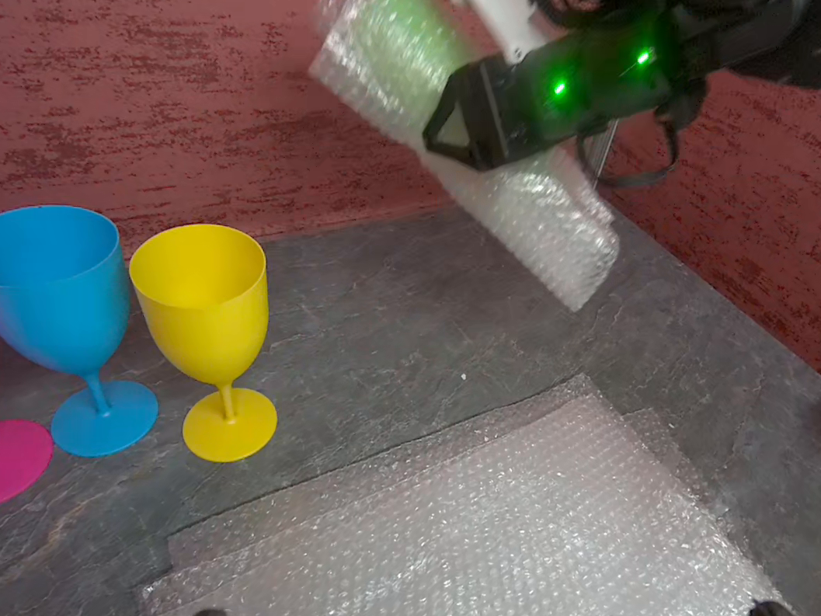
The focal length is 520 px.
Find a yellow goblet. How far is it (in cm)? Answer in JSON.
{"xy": [200, 266], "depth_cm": 39.1}
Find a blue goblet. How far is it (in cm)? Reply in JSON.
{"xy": [40, 266], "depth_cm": 36.8}
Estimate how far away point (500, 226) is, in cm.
38.2
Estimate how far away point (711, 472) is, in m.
0.542
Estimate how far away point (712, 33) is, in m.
0.267
